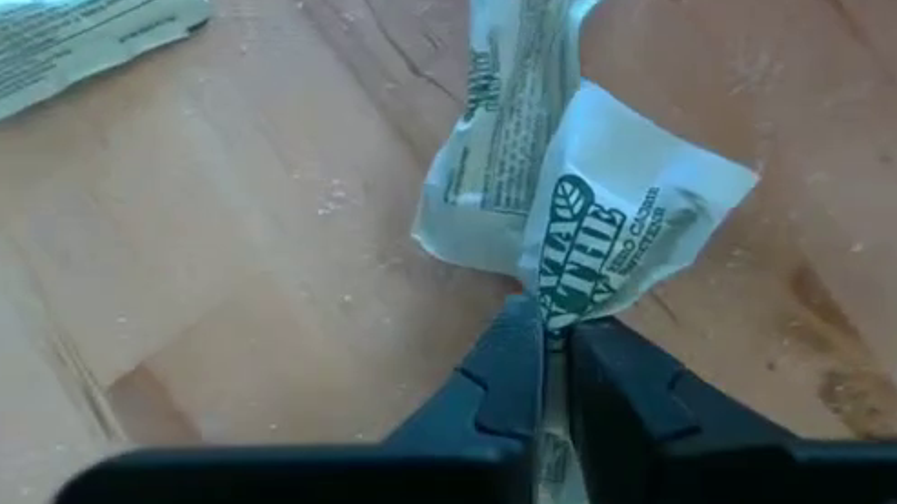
For the jaws to reach the crumpled paper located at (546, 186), they need to travel 0.2 cm to the left, 2.3 cm up and 0.7 cm forward.
